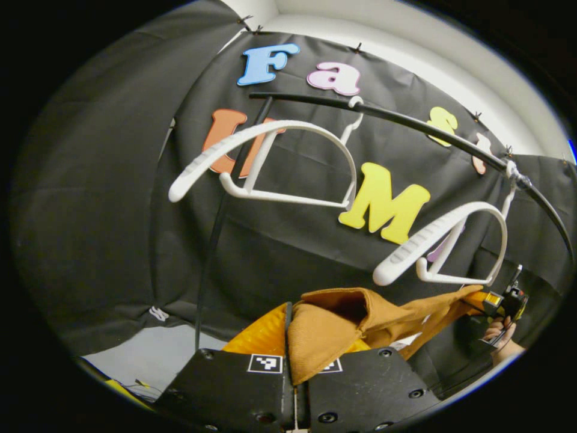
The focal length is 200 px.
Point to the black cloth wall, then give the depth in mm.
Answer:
(286, 246), 657 mm

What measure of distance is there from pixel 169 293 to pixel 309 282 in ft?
2.29

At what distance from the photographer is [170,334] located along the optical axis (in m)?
0.70

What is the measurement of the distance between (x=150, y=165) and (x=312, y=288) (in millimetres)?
850

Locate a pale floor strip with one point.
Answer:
(153, 354)

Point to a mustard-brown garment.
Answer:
(333, 328)

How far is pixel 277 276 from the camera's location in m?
0.70

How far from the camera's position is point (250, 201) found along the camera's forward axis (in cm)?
61.3

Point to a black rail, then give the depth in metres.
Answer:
(424, 129), 0.163 metres

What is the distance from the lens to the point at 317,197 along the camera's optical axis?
0.62m

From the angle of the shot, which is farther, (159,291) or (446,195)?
(159,291)

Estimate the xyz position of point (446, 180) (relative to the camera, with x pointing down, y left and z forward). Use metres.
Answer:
(-0.175, -0.651, 0.575)

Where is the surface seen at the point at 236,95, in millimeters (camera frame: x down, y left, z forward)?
(-532, 209, 582)

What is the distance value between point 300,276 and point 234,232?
0.31m

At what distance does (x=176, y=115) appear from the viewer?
1.833ft

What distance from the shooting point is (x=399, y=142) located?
0.58 metres

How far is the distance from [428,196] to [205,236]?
88.6 centimetres

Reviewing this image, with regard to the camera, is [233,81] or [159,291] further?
[159,291]

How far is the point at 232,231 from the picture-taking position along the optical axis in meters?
0.65

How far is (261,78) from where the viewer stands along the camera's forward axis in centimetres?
56.1
